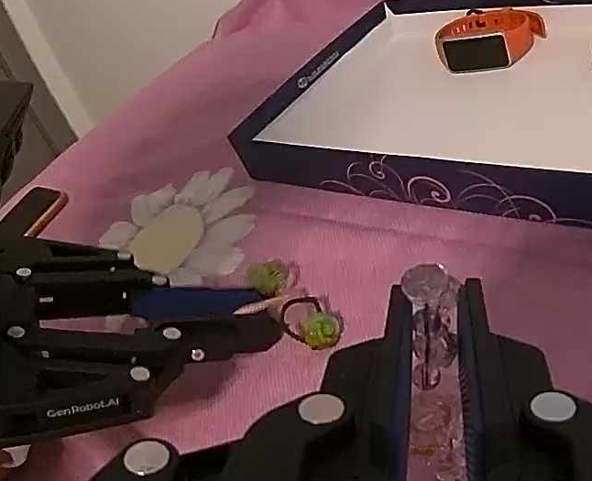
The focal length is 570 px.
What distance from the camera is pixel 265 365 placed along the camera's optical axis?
238 mm

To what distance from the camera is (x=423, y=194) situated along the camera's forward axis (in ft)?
0.85

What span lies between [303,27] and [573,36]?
0.29 meters

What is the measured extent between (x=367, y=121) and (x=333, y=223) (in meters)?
0.09

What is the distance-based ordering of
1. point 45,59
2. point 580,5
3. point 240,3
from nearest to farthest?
point 580,5 → point 240,3 → point 45,59

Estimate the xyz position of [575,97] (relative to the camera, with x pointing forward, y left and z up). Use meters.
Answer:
(0.269, -0.149, 0.076)

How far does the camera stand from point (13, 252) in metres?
0.24

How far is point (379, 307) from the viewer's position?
0.765 feet

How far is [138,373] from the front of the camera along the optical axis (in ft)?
0.63

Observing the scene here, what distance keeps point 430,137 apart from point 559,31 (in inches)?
5.00

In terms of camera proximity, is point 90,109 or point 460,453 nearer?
point 460,453

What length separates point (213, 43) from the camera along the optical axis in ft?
2.08

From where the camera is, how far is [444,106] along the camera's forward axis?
1.044 ft

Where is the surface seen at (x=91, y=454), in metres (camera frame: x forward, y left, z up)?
(0.239, 0.100, -0.100)

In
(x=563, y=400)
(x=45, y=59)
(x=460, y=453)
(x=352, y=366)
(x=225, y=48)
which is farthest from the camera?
(x=45, y=59)

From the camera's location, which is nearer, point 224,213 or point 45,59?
point 224,213

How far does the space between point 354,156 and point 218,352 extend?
0.373 ft

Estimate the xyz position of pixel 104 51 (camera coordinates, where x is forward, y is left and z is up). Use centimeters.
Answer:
(110.0, 42.3, 37.7)

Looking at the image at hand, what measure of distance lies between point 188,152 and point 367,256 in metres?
0.22

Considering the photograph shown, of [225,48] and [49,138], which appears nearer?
[225,48]

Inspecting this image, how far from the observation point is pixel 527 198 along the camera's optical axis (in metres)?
0.21

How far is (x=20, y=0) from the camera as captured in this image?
121.8cm

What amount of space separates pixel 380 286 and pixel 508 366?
0.498 ft
